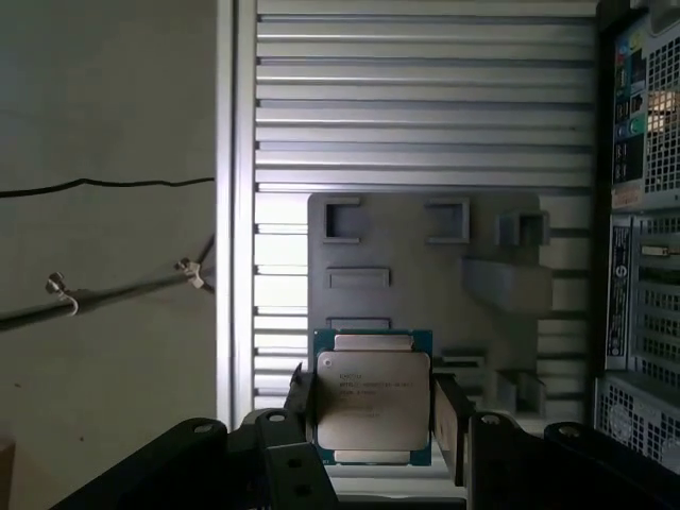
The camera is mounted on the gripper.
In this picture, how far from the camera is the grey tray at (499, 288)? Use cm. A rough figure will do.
27 cm.
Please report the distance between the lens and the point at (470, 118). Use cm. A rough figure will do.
39 cm.
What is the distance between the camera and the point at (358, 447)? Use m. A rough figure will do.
0.16 m.
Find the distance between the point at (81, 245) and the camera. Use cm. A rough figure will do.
124 cm.
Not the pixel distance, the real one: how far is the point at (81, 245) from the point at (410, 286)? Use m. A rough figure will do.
1.19 m.
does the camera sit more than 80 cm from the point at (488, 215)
No.
